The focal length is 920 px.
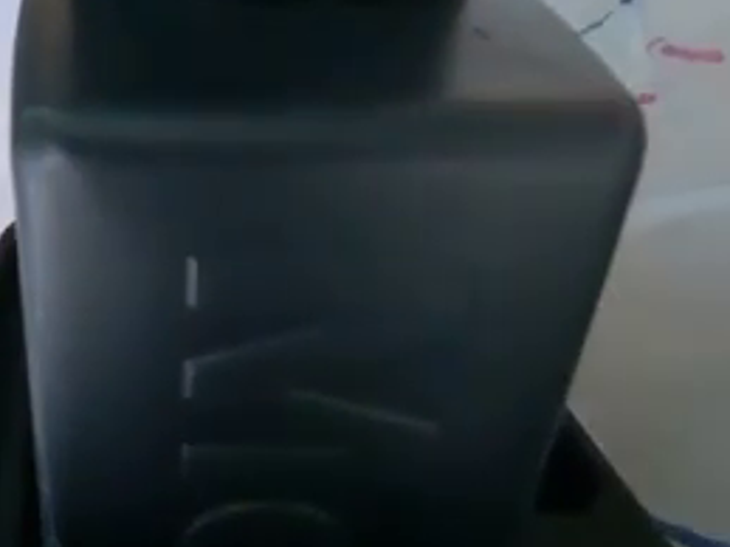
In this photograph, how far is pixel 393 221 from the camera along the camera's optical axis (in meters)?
0.056

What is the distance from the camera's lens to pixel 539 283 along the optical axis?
0.202 feet

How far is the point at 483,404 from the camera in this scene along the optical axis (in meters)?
0.065

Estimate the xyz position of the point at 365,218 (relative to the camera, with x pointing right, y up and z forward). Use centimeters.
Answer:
(0.0, 0.3, 5.6)

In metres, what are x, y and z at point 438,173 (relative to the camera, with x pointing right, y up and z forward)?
(0.004, 0.006, 0.056)

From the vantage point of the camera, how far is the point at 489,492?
6.9 cm

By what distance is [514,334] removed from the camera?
0.063 metres

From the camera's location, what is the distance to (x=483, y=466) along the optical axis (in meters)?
0.068

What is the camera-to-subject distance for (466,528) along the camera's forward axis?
7.1cm

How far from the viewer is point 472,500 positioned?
0.069 metres

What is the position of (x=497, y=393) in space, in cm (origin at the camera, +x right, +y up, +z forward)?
(0.8, -0.8, 6.5)

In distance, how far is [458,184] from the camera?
0.056 m
